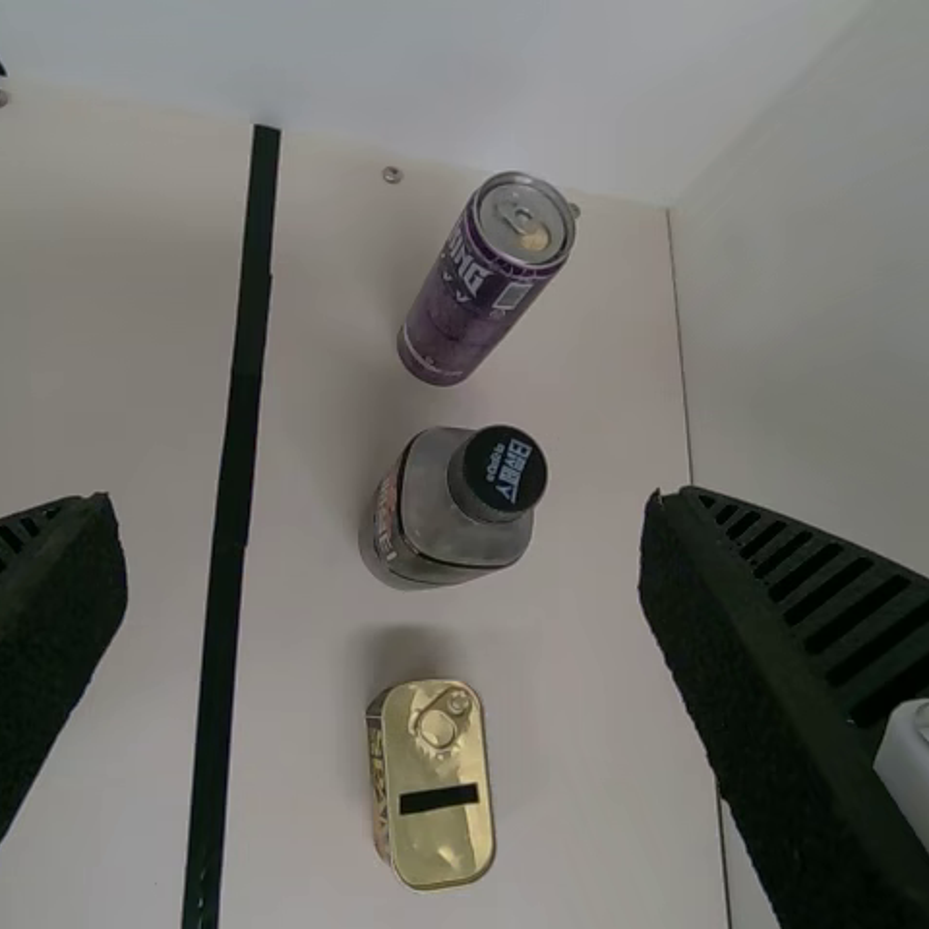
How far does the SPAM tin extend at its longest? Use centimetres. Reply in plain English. around 9.8 centimeters
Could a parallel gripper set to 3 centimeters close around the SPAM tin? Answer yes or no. No
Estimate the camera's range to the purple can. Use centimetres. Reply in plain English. The depth is 38.2 centimeters.
